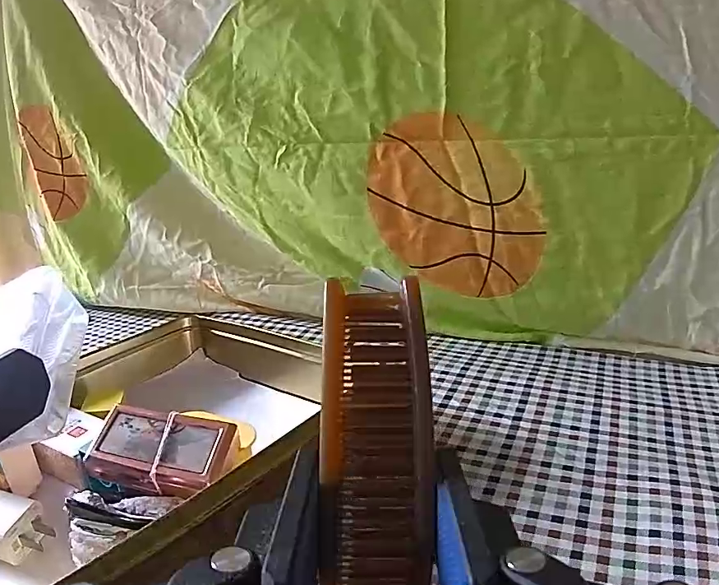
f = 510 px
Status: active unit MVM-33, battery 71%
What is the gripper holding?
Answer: The gripper is holding a brown comb.
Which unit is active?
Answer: MVM-33
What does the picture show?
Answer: A gripper holds a brown comb above a checked cloth, beside a gold-edged tray of small items, with a green and white basketball-patterned sheet behind.
Identify whichever of the point at [166, 449] and the brown comb at [375, 466] lies farther from the camera. Reply in plain English.
Answer: It would be the point at [166, 449].
